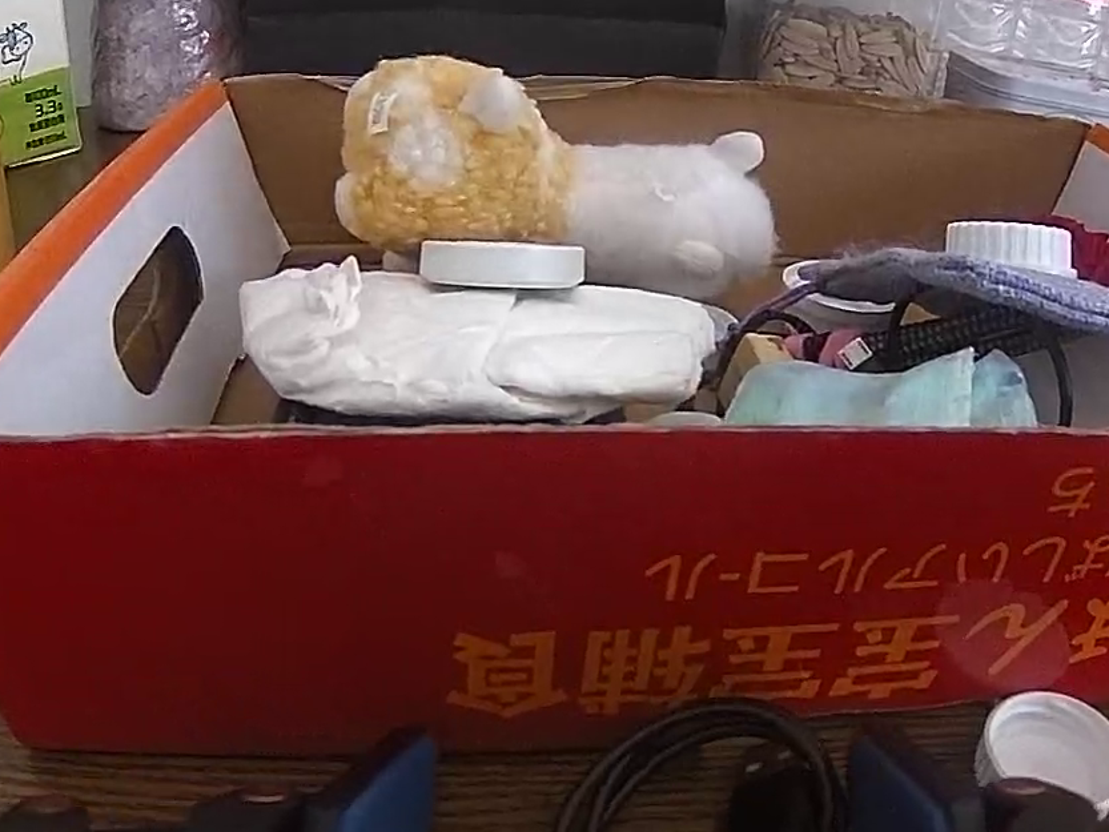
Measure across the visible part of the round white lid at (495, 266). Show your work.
Real span ≈ 4.0 cm
Endpoints: (417, 263), (584, 270)
Apparent span = √((584 - 417)² + (270 - 263)²) = 167 px
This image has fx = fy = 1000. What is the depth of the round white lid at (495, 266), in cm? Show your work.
Depth = focal length · real span / apparent span = 1000 · 4.0 / 167 = 24.0 cm
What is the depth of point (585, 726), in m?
0.167
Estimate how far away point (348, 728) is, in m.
0.160
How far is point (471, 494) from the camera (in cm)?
13.1
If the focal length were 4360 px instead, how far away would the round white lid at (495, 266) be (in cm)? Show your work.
Depth = focal length · real span / apparent span = 4360 · 4.0 / 167 = 104.4 cm
